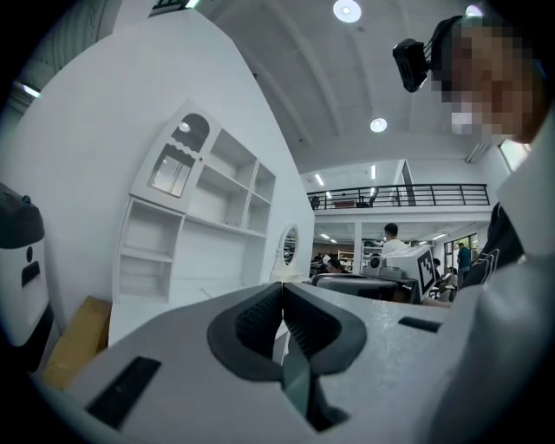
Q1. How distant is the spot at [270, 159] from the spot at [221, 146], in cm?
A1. 77.4 centimetres

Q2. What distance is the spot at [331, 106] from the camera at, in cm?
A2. 269.3 centimetres

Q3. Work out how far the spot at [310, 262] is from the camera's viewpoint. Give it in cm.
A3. 249.5 centimetres

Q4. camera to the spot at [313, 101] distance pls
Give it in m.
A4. 2.686 metres

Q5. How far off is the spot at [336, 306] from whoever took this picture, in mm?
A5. 63 millimetres

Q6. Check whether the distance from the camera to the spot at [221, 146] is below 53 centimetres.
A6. no

